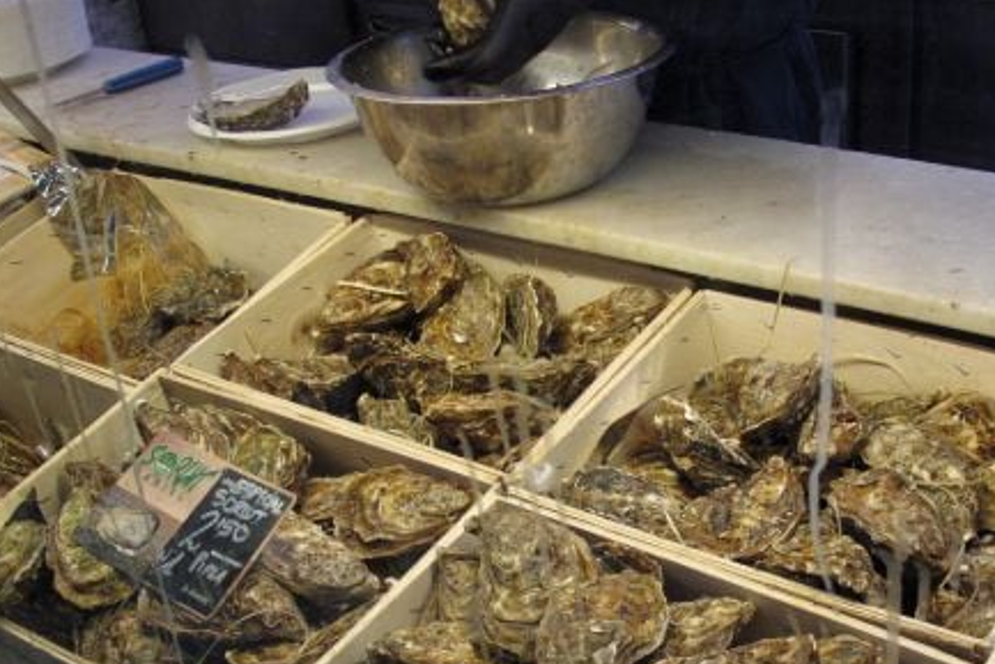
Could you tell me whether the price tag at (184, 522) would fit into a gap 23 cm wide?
Yes
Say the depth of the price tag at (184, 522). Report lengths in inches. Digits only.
53.9
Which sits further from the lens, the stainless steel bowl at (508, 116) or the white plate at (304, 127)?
white plate
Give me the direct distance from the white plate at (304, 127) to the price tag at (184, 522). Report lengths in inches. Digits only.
22.2
